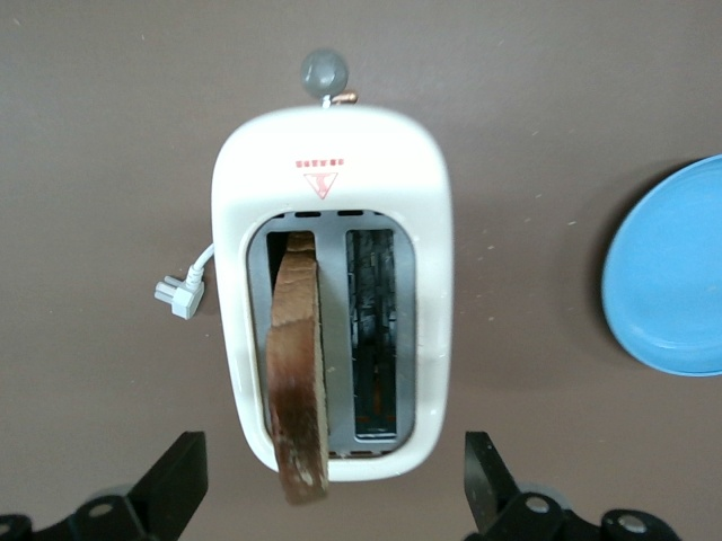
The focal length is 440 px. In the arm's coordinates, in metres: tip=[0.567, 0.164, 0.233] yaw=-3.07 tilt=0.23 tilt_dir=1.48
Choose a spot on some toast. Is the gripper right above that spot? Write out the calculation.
Toast: at (298, 361)
Going straight down, the gripper lands at: (351, 336)
Gap right in the picture ~ -0.016 m
Gap up in the picture ~ 0.023 m, after correcting for the viewing angle (in raw pixels, the point is below the landing spot)
Picture right, in the arm's axes = (cos(yaw), sin(yaw)) = (cos(-3.07), sin(-3.07)) = (-0.997, -0.072)
Picture up, in the arm's axes = (-sin(yaw), cos(yaw)) = (0.072, -0.997)
Move = gap right * picture right + gap up * picture up = -0.016 * (-0.997, -0.072) + 0.023 * (0.072, -0.997) = (0.018, -0.022) m
New position = tip + move = (0.567, 0.164) + (0.018, -0.022) = (0.585, 0.142) m
Length of the move = sqrt(0.018**2 + (-0.022)**2) = 0.028 m
Lined up (within 0.02 m)? 0.028 >= 0.02, so no
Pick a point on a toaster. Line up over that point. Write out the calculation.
Toaster: at (334, 148)
Going straight down, the gripper lands at: (351, 336)
Gap right in the picture ~ -0.005 m
Gap up in the picture ~ 0.103 m
Picture right, in the arm's axes = (cos(yaw), sin(yaw)) = (cos(-3.07), sin(-3.07)) = (-0.997, -0.072)
Picture up, in the arm's axes = (-sin(yaw), cos(yaw)) = (0.072, -0.997)
Move = gap right * picture right + gap up * picture up = -0.005 * (-0.997, -0.072) + 0.103 * (0.072, -0.997) = (0.012, -0.102) m
New position = tip + move = (0.567, 0.164) + (0.012, -0.102) = (0.579, 0.062) m
Length of the move = sqrt(0.012**2 + (-0.102)**2) = 0.103 m
Lined up before the move (within 0.02 m)? 0.103 >= 0.02, so no
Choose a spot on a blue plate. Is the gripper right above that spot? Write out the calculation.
Blue plate: at (668, 271)
Going straight down, the gripper lands at: (351, 336)
Gap right in the picture ~ 0.273 m
Gap up in the picture ~ -0.014 m, after correcting for the viewing angle (in raw pixels, the point is above the landing spot)
Picture right, in the arm's axes = (cos(yaw), sin(yaw)) = (cos(-3.07), sin(-3.07)) = (-0.997, -0.072)
Picture up, in the arm's axes = (-sin(yaw), cos(yaw)) = (0.072, -0.997)
Move = gap right * picture right + gap up * picture up = 0.273 * (-0.997, -0.072) + (-0.014) * (0.072, -0.997) = (-0.273, -0.006) m
New position = tip + move = (0.567, 0.164) + (-0.273, -0.006) = (0.294, 0.158) m
Length of the move = sqrt((-0.273)**2 + (-0.006)**2) = 0.273 m
Lined up (within 0.02 m)? 0.273 >= 0.02, so no
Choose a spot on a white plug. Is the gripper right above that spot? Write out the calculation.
White plug: at (178, 296)
Going straight down, the gripper lands at: (351, 336)
Gap right in the picture ~ -0.160 m
Gap up in the picture ~ -0.024 m, after correcting for the viewing angle (in raw pixels, the point is above the landing spot)
Picture right, in the arm's axes = (cos(yaw), sin(yaw)) = (cos(-3.07), sin(-3.07)) = (-0.997, -0.072)
Picture up, in the arm's axes = (-sin(yaw), cos(yaw)) = (0.072, -0.997)
Move = gap right * picture right + gap up * picture up = -0.160 * (-0.997, -0.072) + (-0.024) * (0.072, -0.997) = (0.158, 0.035) m
New position = tip + move = (0.567, 0.164) + (0.158, 0.035) = (0.725, 0.199) m
Length of the move = sqrt(0.158**2 + 0.035**2) = 0.162 m
Lined up (within 0.02 m)? 0.162 >= 0.02, so no
